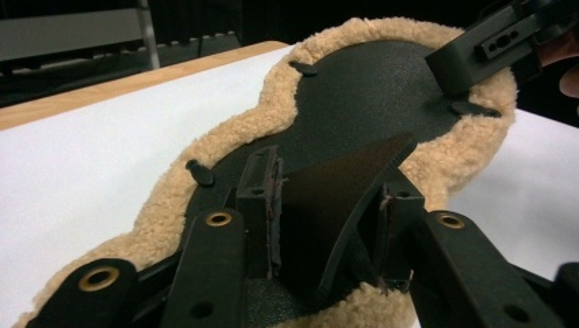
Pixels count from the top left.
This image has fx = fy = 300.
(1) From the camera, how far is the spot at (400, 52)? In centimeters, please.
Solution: ~17.5 cm
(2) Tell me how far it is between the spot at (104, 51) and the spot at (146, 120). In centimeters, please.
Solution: ~182.9 cm
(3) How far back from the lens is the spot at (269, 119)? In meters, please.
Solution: ~0.158 m
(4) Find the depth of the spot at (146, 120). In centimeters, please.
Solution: ~30.6 cm
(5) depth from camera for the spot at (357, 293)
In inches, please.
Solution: ~3.6 in
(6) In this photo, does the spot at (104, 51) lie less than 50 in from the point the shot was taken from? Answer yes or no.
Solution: no
